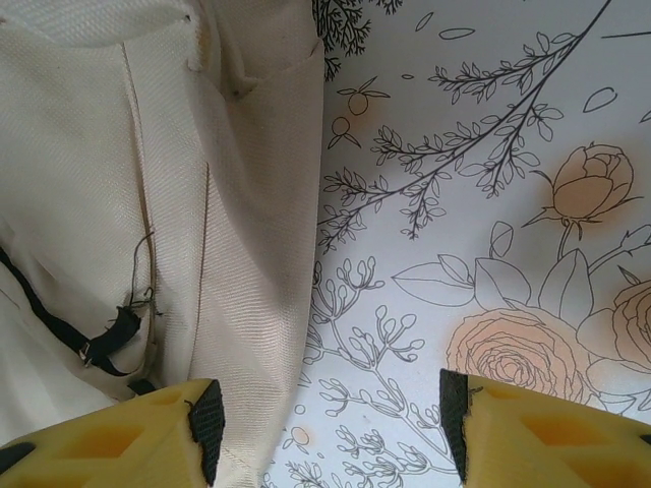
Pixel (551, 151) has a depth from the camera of 0.100 m.
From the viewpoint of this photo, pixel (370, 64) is 0.118 m away.
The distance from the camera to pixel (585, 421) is 0.067 m.
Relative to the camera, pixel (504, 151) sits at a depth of 0.105 m.
